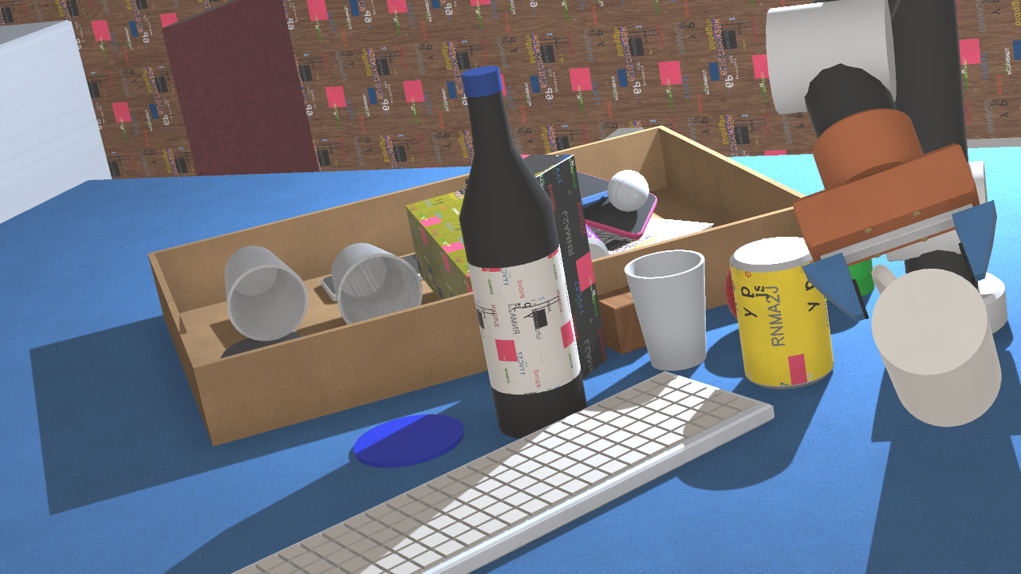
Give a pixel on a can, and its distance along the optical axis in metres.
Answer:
[780, 315], 1.407 metres

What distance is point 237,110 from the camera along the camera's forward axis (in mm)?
4317

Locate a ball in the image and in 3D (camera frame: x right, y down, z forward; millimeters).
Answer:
(628, 190), at (120, -98, 1774)

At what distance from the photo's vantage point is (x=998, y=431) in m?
1.294

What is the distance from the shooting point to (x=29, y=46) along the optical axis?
8.814ft

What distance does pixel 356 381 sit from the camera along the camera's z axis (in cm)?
155.3

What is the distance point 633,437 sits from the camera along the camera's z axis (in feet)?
4.446

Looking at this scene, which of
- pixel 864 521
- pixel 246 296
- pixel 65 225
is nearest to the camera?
pixel 864 521

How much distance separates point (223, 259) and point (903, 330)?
3.141 ft

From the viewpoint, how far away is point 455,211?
5.699 feet

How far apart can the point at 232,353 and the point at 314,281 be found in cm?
29.5

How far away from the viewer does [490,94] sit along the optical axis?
4.448 ft

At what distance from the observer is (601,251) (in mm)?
1635

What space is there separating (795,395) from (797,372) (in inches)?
0.73

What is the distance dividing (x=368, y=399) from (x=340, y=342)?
0.061 meters

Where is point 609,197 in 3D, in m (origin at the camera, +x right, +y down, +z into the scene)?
(0.101, -0.092, 1.792)

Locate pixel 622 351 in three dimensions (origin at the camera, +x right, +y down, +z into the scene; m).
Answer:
(0.101, 0.058, 1.564)

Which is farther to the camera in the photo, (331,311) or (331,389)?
(331,311)

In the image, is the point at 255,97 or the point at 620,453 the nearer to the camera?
the point at 620,453
